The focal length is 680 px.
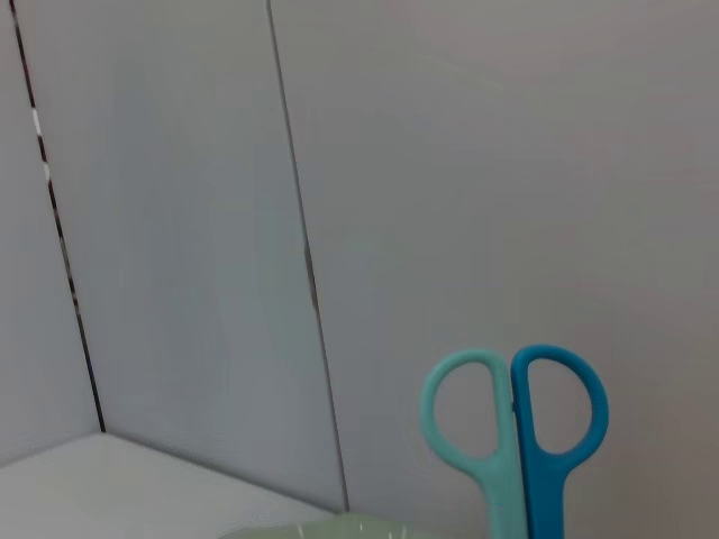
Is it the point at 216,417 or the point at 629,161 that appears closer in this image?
the point at 629,161

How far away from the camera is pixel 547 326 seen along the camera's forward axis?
1.168 feet

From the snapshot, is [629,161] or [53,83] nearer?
[629,161]

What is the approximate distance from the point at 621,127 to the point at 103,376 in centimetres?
63.5

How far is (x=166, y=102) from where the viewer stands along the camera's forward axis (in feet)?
1.813

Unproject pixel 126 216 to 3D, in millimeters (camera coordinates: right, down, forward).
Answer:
(-226, -52, 642)

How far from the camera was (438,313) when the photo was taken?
15.96 inches

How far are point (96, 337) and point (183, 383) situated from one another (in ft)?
0.556

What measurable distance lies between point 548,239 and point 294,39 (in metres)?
0.212

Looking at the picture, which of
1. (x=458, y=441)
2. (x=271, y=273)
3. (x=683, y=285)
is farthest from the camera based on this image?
(x=271, y=273)

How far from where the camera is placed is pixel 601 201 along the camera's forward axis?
322mm

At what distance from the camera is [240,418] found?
588 millimetres

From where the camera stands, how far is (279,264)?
500 millimetres

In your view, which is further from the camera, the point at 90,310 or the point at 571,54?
the point at 90,310

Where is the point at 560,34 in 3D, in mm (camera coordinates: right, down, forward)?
(90, -110, 318)

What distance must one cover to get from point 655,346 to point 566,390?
0.182ft

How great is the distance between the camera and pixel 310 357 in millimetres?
501

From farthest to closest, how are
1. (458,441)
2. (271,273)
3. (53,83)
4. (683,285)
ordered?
1. (53,83)
2. (271,273)
3. (458,441)
4. (683,285)

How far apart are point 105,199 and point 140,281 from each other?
0.290 feet

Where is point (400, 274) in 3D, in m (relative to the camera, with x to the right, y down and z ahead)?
(0.021, 0.002, 0.419)

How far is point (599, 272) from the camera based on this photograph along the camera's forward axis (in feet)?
1.082

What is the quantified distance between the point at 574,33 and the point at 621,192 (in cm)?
7.6

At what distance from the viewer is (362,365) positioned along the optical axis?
464 millimetres
